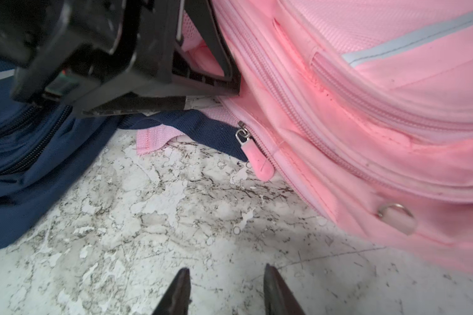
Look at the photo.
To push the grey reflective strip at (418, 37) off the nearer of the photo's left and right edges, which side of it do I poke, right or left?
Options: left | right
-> left
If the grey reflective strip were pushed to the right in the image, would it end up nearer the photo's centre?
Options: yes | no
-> no
